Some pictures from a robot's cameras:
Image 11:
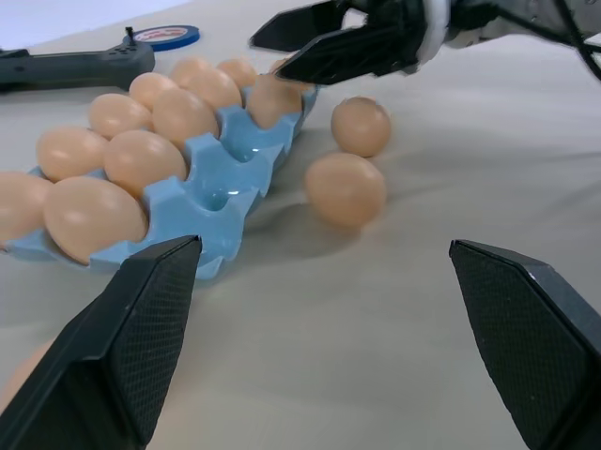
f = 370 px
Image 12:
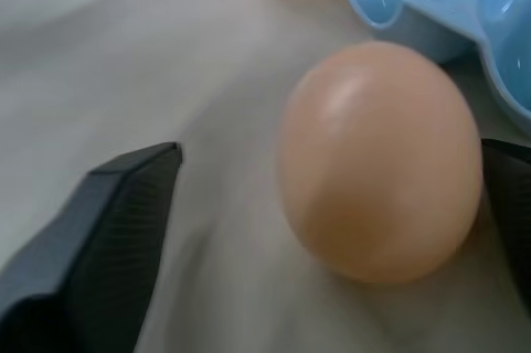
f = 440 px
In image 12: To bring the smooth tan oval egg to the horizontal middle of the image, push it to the left.
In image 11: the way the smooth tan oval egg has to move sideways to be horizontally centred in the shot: right.
